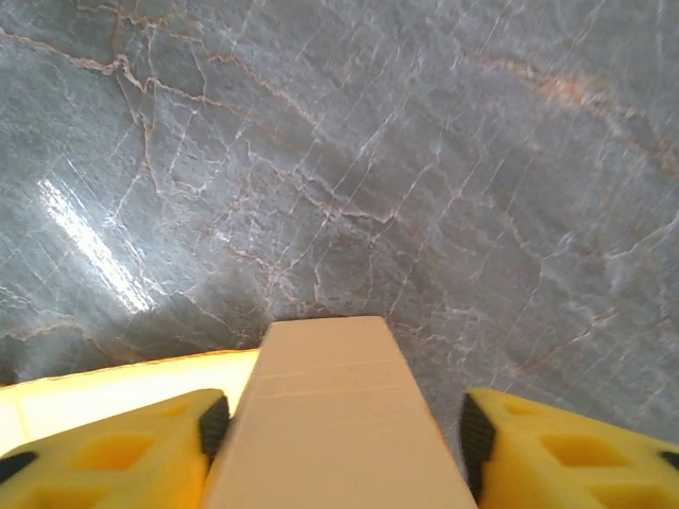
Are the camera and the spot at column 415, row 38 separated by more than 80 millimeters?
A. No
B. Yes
B
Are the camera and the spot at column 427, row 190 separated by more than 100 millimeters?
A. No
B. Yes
B
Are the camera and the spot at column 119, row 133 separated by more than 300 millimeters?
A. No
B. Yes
A
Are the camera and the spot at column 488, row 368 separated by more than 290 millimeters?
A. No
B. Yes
A
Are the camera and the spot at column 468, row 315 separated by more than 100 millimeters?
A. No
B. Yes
B
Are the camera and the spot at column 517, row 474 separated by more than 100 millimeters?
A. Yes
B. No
B
